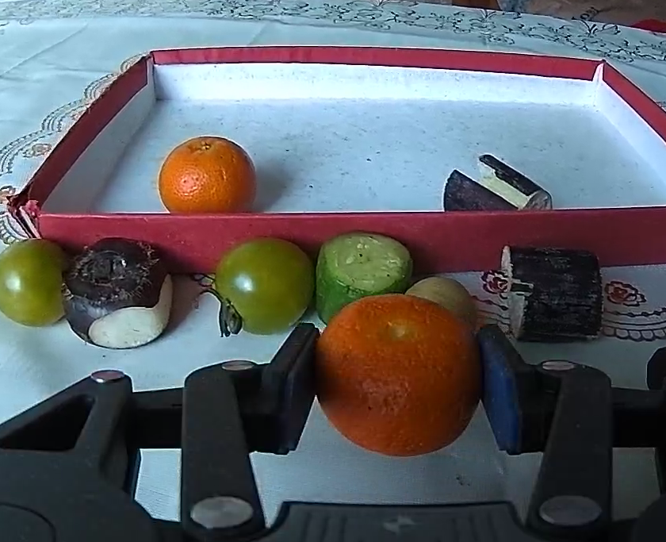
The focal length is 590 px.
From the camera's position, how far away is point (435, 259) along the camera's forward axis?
23.1 cm

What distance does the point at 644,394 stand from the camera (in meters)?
0.093

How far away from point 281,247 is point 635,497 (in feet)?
0.466

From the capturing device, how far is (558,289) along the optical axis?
0.626ft

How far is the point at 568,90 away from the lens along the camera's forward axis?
0.375 meters

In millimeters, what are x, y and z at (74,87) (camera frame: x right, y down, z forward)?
(-200, -132, 407)

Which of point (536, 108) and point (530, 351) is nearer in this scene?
point (530, 351)

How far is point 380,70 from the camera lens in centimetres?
37.1

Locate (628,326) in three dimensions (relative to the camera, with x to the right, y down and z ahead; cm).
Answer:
(11.4, 2.4, 21.1)

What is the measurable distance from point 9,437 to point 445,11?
2.095 feet

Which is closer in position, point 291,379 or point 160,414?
point 160,414

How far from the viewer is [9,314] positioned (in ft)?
0.662

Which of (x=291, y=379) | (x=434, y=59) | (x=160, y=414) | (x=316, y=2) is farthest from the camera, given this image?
(x=316, y=2)

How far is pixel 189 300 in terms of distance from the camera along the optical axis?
0.742 feet

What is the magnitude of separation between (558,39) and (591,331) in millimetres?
451

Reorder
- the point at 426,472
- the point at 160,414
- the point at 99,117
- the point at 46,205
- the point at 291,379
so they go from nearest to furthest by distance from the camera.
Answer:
the point at 160,414, the point at 291,379, the point at 426,472, the point at 46,205, the point at 99,117

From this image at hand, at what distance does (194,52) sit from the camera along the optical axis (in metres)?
0.362

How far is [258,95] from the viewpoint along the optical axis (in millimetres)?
377

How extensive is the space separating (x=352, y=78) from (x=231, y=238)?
196mm

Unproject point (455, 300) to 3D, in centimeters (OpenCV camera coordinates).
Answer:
(4.1, 1.0, 19.7)

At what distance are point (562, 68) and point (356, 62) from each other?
143 millimetres

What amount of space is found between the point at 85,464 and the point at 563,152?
31.6cm

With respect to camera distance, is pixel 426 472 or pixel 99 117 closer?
pixel 426 472
